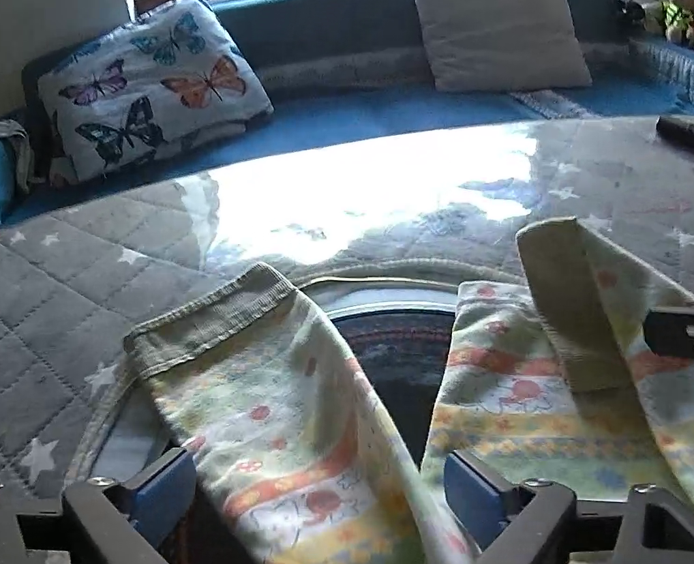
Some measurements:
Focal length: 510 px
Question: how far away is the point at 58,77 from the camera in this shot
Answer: 1.304 metres.

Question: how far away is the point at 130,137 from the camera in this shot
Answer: 1.281 metres.

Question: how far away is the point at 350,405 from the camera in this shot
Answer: 0.214 metres.

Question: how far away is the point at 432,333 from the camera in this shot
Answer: 0.271 metres.

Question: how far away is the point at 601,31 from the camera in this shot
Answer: 1.663 metres.

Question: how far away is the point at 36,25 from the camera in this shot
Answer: 1.416 metres.

